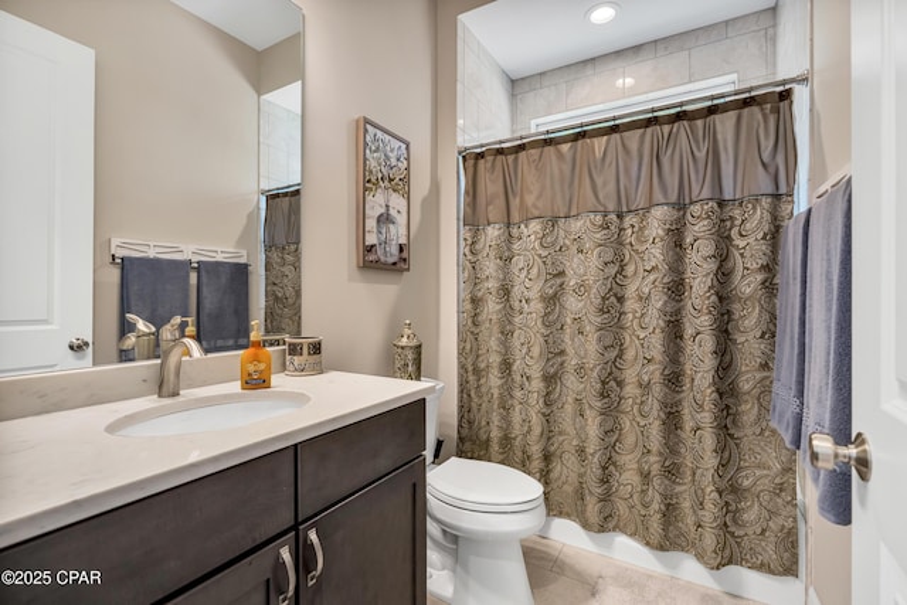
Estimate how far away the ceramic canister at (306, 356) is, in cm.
130.3
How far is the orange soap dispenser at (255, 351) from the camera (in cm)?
112.6
